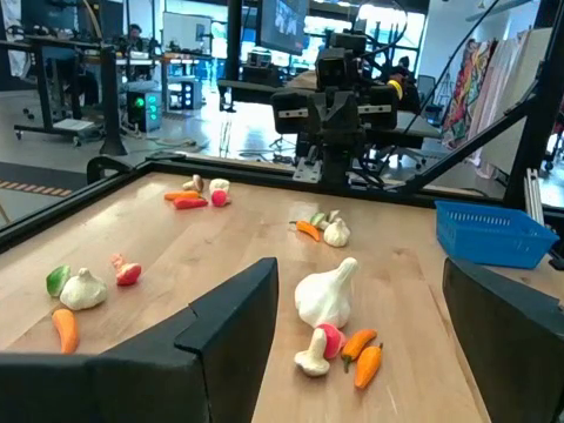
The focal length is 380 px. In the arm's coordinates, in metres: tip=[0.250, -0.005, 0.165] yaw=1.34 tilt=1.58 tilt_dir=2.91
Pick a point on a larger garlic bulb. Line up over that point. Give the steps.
Larger garlic bulb: at (322, 289)
Going straight down, the gripper lands: below the image
Error right in the image: about 0.000 m
Error up in the image: about 0.218 m
Image right, in the arm's axes = (cos(yaw), sin(yaw)) = (cos(1.34), sin(1.34)) = (0.229, 0.973)
Image up, in the arm's axes = (-sin(yaw), cos(yaw)) = (-0.973, 0.229)
Move = error right * image right + error up * image up = 0.000 * (0.229, 0.973) + 0.218 * (-0.973, 0.229) = (-0.212, 0.050) m
Target = tip + move = (0.250, -0.005) + (-0.212, 0.050) = (0.038, 0.045) m
Distance to move = sqrt((-0.212)^2 + 0.050^2) = 0.218 m
Lined up to begin with (within 0.02 m)? 0.218 >= 0.02, so no
